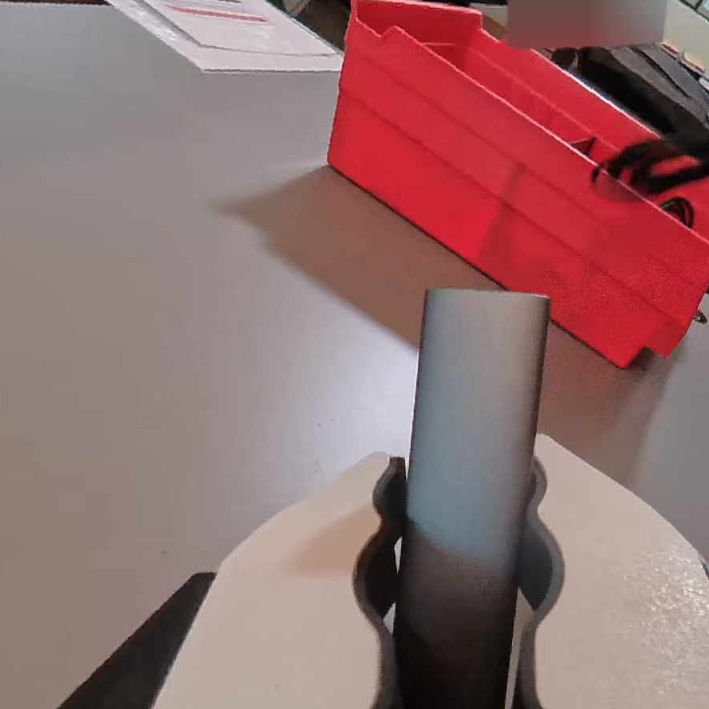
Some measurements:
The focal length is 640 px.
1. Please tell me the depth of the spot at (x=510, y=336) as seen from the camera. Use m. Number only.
0.106
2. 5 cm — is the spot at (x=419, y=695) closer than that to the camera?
No
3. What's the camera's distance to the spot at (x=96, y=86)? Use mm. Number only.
485
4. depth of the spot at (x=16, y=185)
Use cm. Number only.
36.9
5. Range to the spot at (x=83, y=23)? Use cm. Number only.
55.3
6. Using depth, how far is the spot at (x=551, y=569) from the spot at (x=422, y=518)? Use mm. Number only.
25
